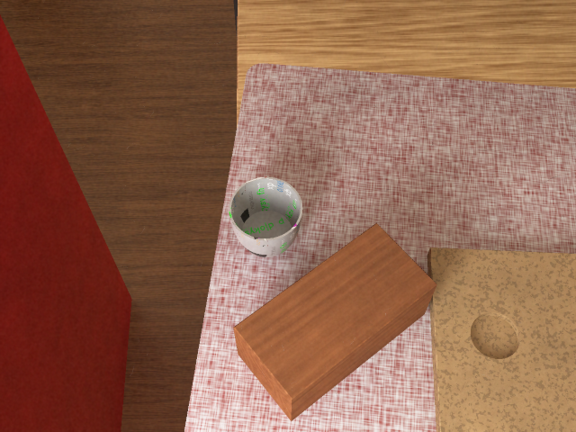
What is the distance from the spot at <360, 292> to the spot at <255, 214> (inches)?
around 5.5in
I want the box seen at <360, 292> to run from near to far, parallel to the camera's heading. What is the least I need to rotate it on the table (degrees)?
around 51 deg
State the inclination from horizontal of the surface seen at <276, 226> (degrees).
around 0 deg
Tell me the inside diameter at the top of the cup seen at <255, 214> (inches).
around 2.3in
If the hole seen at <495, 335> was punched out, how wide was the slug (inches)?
around 1.5in
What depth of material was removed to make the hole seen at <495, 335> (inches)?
around 0.3in
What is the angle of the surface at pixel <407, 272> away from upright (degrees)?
around 90 deg
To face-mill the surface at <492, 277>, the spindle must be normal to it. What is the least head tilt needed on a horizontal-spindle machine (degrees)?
around 90 deg
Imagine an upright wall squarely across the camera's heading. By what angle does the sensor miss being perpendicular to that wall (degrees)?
around 30 deg
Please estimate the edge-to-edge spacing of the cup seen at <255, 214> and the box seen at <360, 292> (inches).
around 1.6in
